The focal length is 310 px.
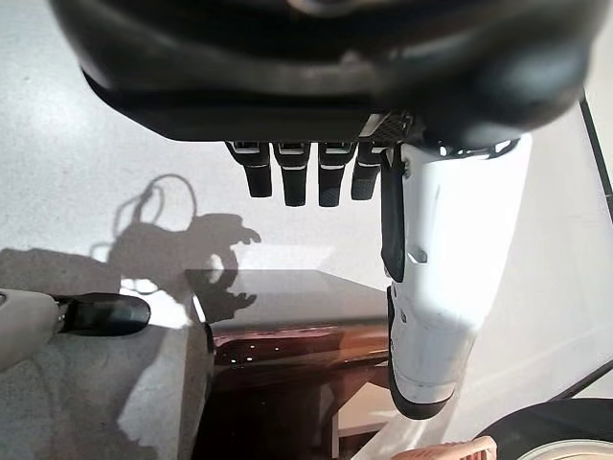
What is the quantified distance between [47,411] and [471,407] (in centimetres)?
85.1

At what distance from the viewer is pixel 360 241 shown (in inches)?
29.31

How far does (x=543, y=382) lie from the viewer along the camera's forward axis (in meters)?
0.916

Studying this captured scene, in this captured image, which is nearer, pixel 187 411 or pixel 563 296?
pixel 187 411

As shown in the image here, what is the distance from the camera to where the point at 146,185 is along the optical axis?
0.555 metres

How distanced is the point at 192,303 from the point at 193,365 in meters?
0.104

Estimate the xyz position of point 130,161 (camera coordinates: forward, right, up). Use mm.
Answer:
(553, -331, 115)

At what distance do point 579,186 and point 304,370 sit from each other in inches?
58.37

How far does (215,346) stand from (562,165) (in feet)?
4.791

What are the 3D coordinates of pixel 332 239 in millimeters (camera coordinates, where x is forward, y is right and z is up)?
(711, 38, -30)

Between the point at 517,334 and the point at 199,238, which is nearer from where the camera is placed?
the point at 199,238

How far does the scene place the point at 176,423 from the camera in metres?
0.502

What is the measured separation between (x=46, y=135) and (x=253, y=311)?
496 mm

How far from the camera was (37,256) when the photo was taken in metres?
0.467

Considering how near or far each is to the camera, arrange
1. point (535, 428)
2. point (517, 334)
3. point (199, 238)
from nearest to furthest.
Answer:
1. point (535, 428)
2. point (199, 238)
3. point (517, 334)

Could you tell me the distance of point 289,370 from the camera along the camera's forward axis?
24.0cm

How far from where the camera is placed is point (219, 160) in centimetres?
62.9

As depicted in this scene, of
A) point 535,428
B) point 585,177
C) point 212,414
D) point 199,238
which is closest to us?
point 212,414

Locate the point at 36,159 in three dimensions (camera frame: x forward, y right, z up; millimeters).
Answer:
(492, -446, 106)

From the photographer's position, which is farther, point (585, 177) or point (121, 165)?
point (585, 177)

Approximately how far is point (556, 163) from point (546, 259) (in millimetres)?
407

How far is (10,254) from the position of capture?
17.82 inches

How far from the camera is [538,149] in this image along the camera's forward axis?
1141 millimetres
